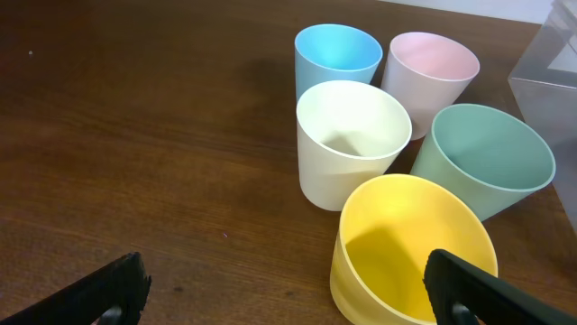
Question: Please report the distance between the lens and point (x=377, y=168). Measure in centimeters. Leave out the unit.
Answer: 18.4

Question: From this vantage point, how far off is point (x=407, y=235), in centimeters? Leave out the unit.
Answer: 19.2

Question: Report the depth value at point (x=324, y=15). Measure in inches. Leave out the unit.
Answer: 18.8

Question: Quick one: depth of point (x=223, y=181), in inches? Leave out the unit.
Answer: 10.2

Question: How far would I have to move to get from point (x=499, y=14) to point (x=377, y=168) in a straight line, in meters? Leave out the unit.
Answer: 0.530

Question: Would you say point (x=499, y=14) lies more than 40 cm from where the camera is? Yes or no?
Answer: Yes.

